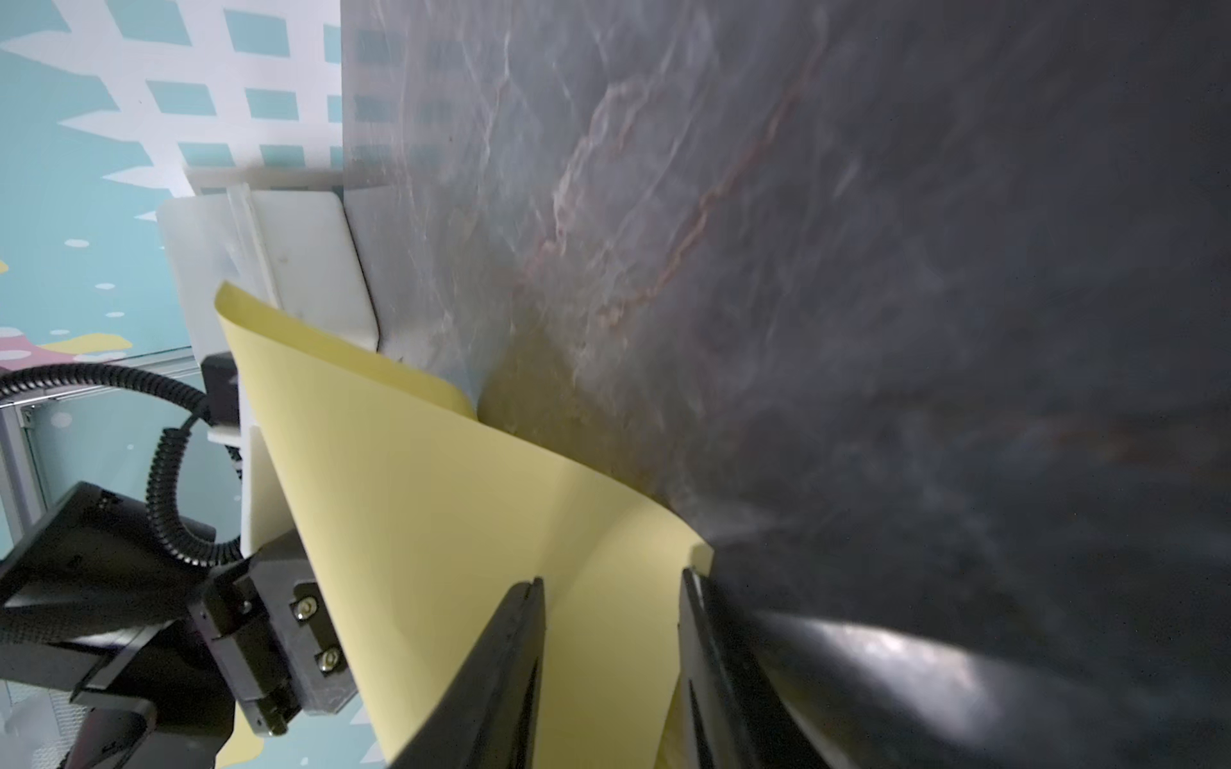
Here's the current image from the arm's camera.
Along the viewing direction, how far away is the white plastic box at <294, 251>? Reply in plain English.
Measured from the camera, the white plastic box at <294, 251> is 37.3cm away.
